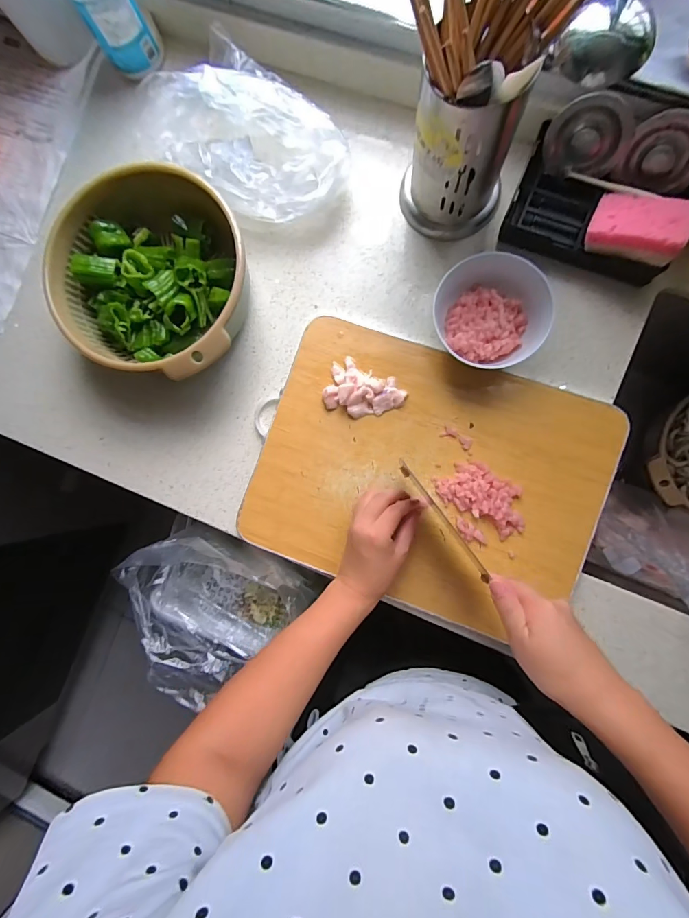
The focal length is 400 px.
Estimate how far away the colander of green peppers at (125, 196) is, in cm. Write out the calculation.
Edge pixels: (145, 162), (145, 372)
Actual size: about 25.6 cm
Size in the image = 372 - 162 = 210 px
Depth = focal length * actual size / size in the image = 400 * 25.6 / 210 = 48.8 cm
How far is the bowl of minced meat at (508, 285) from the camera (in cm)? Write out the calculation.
Edge pixels: (432, 310), (553, 310)
Actual size: about 13.5 cm
Size in the image = 553 - 432 = 121 px
Depth = focal length * actual size / size in the image = 400 * 13.5 / 121 = 44.6 cm
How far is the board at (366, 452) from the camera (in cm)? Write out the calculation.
Edge pixels: (272, 424), (593, 538)
Actual size: about 40.5 cm
Size in the image = sqrt((593 - 272)^2 + (538 - 424)^2) = 341 px
Depth = focal length * actual size / size in the image = 400 * 40.5 / 341 = 47.5 cm
